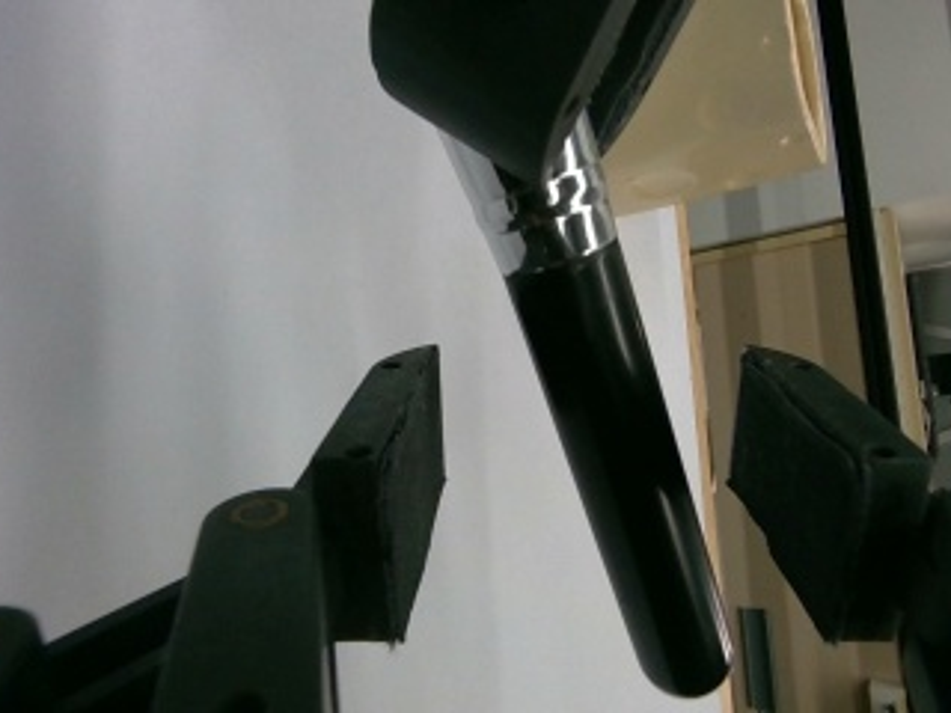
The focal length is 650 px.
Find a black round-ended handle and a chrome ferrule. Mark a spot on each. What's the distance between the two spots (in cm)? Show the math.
Black round-ended handle: pixel (575, 298), depth ≈ 8.9 cm
Chrome ferrule: pixel (545, 218), depth ≈ 8.5 cm
Gap across the image ≈ 1.1 cm
Depth gap = 8.9 - 8.5 = 0.4 cm
Straight-line distance = sqrt(gap across the image^2 + depth gap^2) = sqrt(1.1^2 + 0.4^2) = 1.2 cm
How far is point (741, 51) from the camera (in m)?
0.22
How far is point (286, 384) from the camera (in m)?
0.16
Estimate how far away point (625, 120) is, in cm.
10.3
